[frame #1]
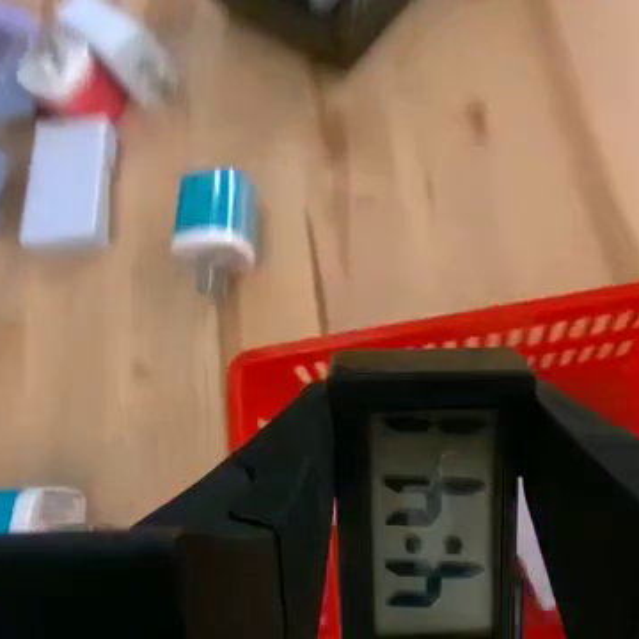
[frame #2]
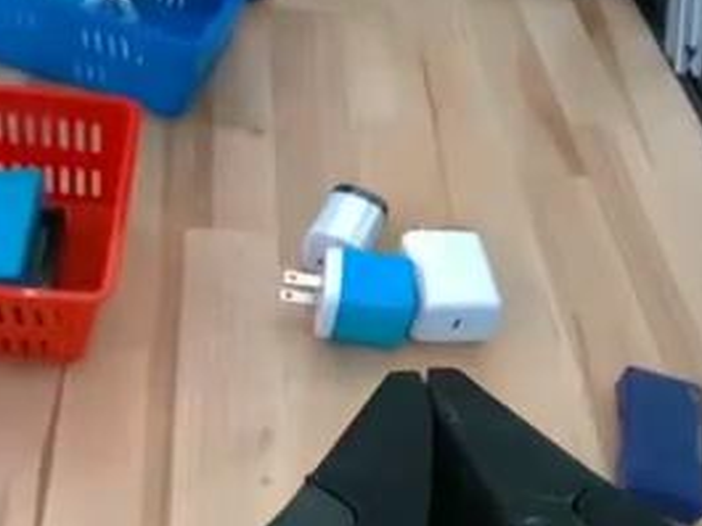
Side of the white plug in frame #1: left.
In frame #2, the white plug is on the right.
